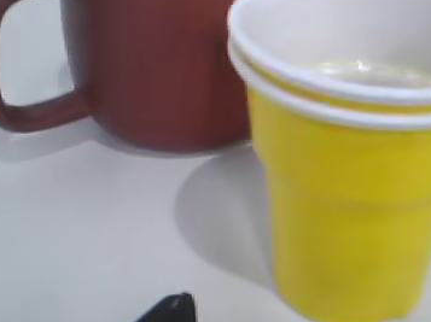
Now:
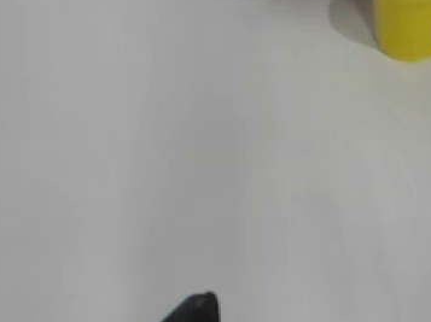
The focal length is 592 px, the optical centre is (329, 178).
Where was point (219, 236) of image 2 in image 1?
out of view
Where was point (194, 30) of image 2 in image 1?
out of view
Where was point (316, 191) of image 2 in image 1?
out of view
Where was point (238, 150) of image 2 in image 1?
out of view
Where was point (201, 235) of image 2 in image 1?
out of view
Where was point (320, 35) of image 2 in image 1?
[146, 250]
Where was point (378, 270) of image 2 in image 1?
out of view
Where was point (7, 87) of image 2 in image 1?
out of view
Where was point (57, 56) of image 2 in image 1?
out of view
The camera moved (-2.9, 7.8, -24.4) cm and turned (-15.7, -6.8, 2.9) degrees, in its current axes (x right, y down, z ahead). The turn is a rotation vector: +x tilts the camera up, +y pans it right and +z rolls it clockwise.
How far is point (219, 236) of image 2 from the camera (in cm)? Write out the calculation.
Match in image 1: out of view, so can't triangulate
Estimated depth ≈ 33.7 cm
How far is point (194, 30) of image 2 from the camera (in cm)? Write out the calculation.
Match in image 1: out of view, so can't triangulate
Estimated depth ≈ 45.0 cm
